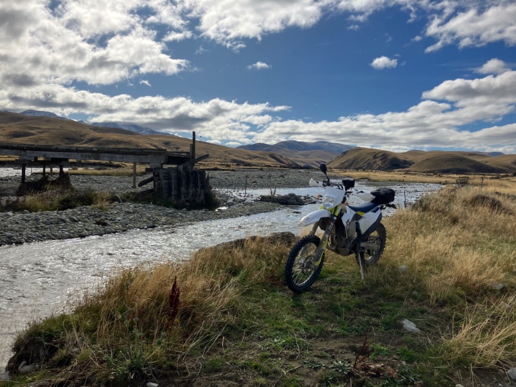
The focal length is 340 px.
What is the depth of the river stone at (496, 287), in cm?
559.0
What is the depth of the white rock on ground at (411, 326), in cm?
447.3
